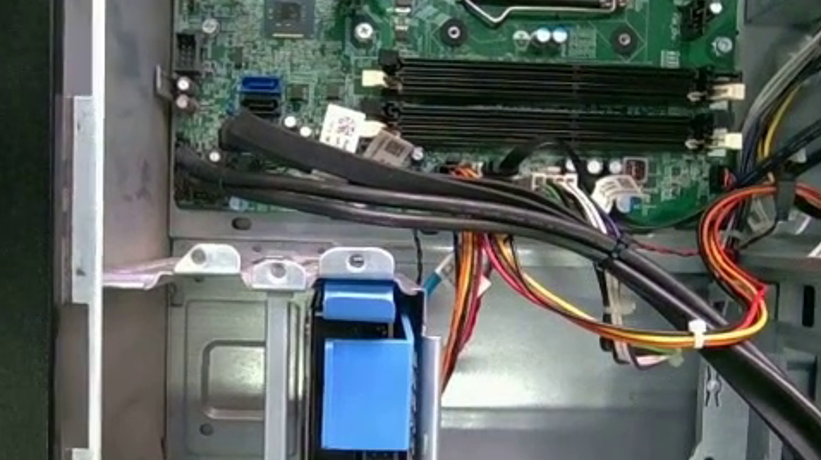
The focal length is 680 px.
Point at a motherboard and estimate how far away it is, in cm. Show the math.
Location: (418, 6)
Endpoints: (175, 25), (735, 34)
Size in the image = sqrt((735 - 175)**2 + (34 - 25)**2) = 560 px
Physical size ~ 24.8 cm
Depth = focal length * physical size / size in the image = 680 * 24.8 / 560 = 30.1 cm
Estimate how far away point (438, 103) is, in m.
0.29
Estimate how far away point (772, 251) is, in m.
0.29
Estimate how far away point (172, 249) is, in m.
0.31
